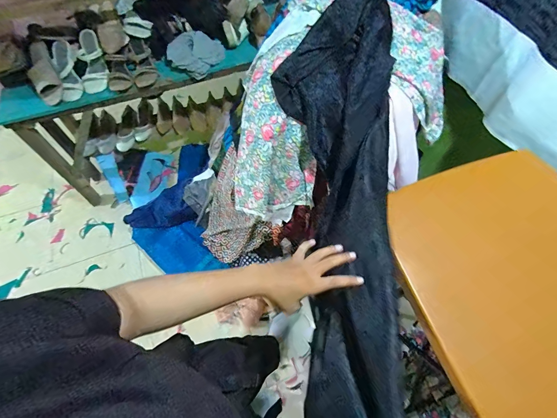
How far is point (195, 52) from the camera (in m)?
1.070
